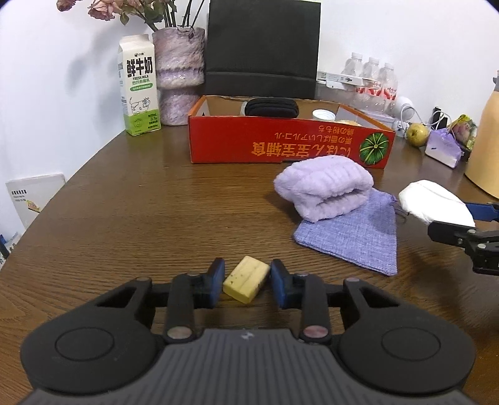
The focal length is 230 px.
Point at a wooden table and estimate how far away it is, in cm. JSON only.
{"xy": [155, 218], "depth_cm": 22.3}
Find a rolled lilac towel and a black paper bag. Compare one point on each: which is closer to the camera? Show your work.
Rolled lilac towel: pixel (324, 186), depth ≈ 19.7 cm
Black paper bag: pixel (262, 46), depth ≈ 42.5 cm
Comparison: 19.7 < 42.5
Closer to the camera: rolled lilac towel
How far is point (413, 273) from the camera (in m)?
0.167
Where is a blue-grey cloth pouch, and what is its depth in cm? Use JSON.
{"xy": [352, 240], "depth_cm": 19.8}
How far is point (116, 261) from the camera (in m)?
0.172
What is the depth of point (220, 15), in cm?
37.7
